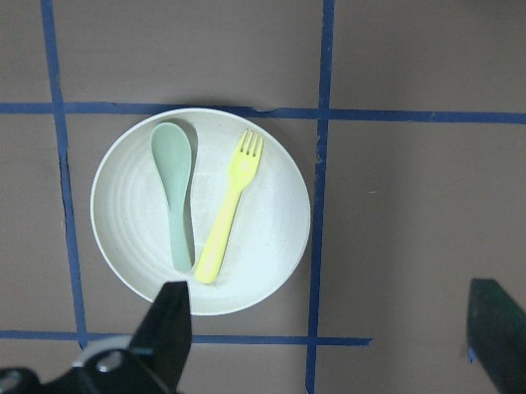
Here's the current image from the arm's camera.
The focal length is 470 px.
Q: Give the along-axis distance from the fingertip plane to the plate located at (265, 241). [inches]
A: About 11.3in.
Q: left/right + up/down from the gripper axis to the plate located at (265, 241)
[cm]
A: 4.6cm left, 8.1cm down.
